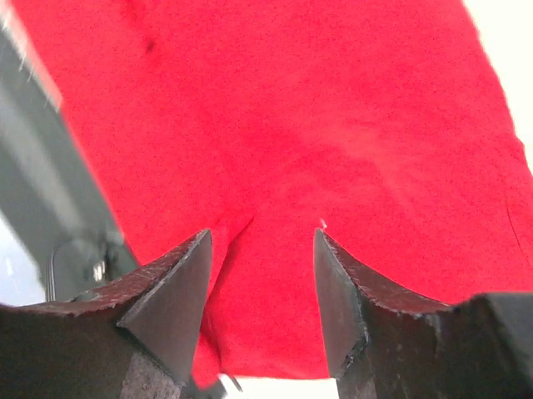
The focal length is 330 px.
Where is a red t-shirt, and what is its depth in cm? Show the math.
Location: (254, 120)
Opposite edges: (115, 211), (485, 55)
Span in pixels = √((485 − 115)² + (211 − 55)²) = 402 px
True span ≈ 36.1 cm
Depth = focal length × true span ÷ span in pixels = 330 × 36.1 ÷ 402 = 29.6 cm
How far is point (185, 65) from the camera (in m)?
0.287
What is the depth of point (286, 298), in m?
0.313
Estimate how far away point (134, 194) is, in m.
0.316
